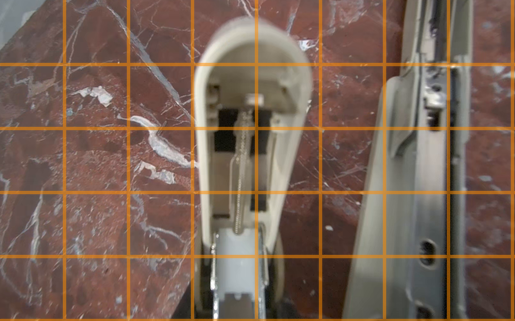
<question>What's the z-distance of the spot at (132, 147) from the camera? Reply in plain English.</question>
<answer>The spot at (132, 147) sits 6.4 inches from the camera.</answer>
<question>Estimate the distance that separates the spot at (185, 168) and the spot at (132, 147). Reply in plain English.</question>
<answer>The distance separating the spot at (185, 168) and the spot at (132, 147) is roughly 2.1 inches.</answer>
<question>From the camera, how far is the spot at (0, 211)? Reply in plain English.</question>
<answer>The camera is separated from the spot at (0, 211) by 6.4 inches.</answer>
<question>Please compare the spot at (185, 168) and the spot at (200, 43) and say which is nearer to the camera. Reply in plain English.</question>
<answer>Comparing the spot at (185, 168) with the spot at (200, 43), the nearer to the camera is the spot at (185, 168).</answer>
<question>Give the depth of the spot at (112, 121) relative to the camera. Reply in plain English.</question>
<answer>The image puts the spot at (112, 121) at a depth of 6.9 inches.</answer>
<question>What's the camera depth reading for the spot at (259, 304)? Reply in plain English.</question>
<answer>The scene depth at the spot at (259, 304) is 2.6 inches.</answer>
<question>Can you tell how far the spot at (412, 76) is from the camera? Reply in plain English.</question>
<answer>The distance between the camera and the spot at (412, 76) comes out to 4.6 inches.</answer>
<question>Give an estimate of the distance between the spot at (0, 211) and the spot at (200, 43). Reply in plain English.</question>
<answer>The real-world distance between the spot at (0, 211) and the spot at (200, 43) is approximately 8.8 inches.</answer>
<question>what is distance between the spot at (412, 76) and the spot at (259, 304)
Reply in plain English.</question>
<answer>Straight-line distance, the spot at (412, 76) to the spot at (259, 304): 4.7 inches.</answer>
